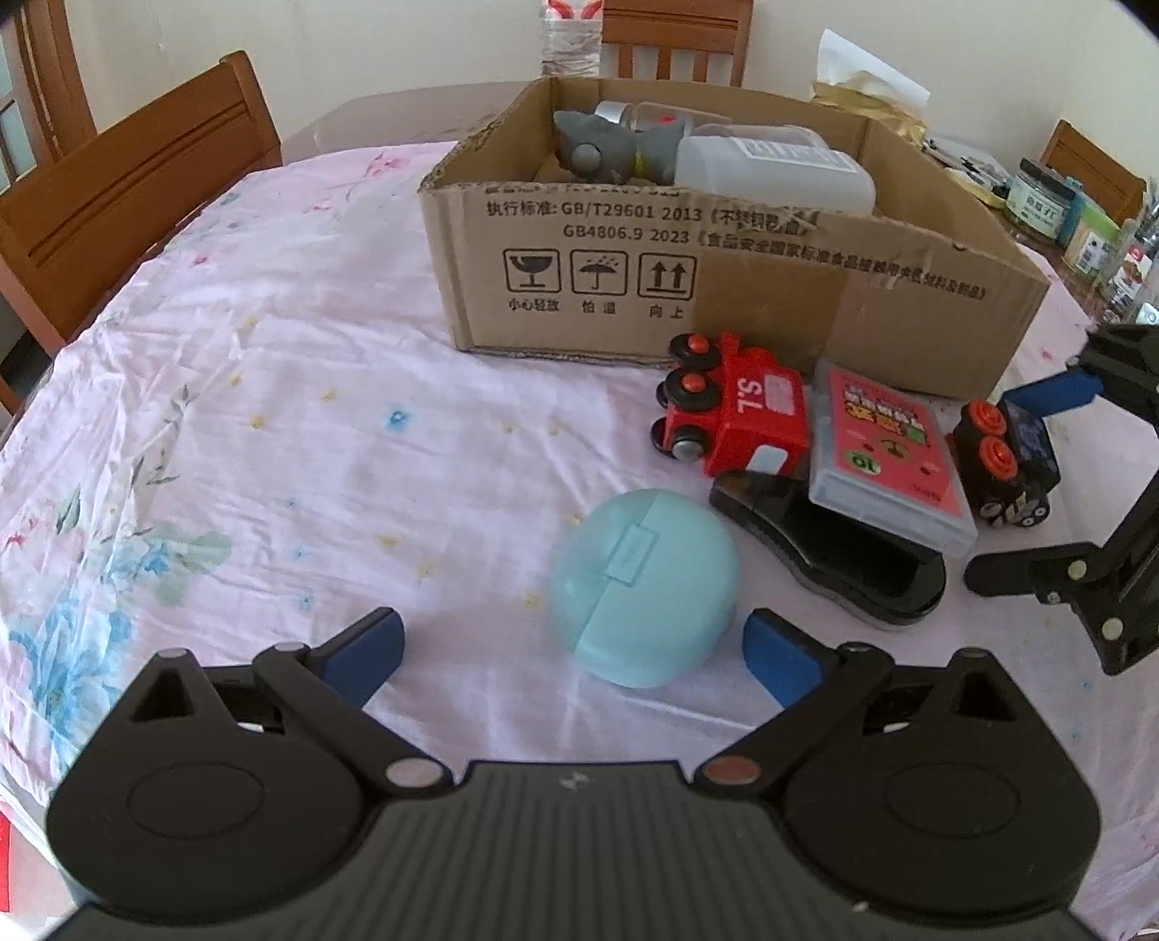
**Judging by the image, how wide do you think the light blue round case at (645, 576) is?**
1.9 inches or so.

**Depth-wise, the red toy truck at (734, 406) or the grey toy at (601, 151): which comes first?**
That would be the red toy truck.

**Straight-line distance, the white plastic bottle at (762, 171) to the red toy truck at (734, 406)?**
About 4.0 inches.

